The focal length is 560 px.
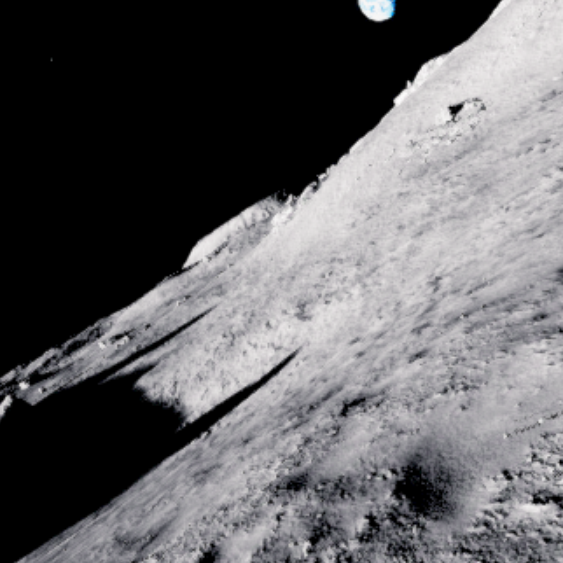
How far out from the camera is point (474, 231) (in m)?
22.6

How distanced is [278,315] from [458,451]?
38776mm

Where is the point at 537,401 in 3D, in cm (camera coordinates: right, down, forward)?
(165, 80, 396)

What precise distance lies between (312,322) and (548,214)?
68.5ft

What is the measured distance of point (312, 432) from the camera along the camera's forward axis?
7.00 m

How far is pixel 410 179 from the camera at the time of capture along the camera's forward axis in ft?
180

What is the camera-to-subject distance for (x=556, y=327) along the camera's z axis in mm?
5196

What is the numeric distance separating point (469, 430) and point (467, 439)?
0.13 m

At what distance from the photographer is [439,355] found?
666cm

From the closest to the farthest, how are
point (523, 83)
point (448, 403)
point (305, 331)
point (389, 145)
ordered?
point (448, 403) < point (305, 331) < point (523, 83) < point (389, 145)

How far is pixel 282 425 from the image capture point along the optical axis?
9.41 meters

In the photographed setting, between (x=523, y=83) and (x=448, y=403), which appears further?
(x=523, y=83)

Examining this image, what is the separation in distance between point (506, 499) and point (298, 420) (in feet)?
19.6

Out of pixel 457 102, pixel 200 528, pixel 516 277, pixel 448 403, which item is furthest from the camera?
pixel 457 102

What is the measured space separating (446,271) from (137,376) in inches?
2008

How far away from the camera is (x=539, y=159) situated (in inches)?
1038

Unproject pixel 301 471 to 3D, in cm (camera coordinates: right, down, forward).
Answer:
(16, 184, 544)

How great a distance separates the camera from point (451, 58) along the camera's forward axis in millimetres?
73435

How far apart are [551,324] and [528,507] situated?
113 inches

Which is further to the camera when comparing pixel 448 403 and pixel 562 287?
pixel 562 287

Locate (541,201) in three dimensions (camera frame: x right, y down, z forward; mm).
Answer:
(7208, -2221, 17320)

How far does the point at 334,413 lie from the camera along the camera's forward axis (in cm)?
740

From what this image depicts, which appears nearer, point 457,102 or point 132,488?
point 132,488
